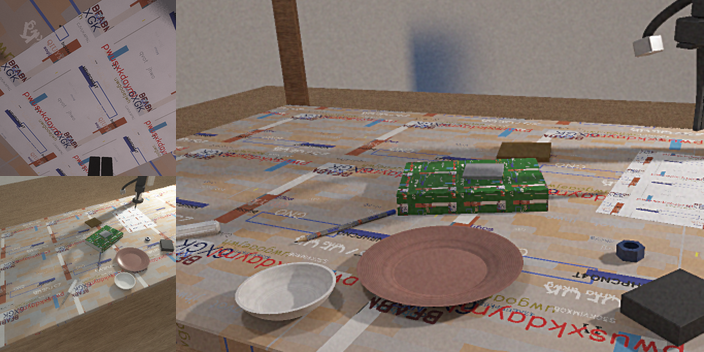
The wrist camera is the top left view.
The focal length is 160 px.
The sideways and vertical offset from the gripper's axis to the sheet of paper is 0.8 centimetres right and 2.2 centimetres up.
Only counting the approach direction, the sheet of paper is forward of the fingertip plane by 8.8 centimetres.
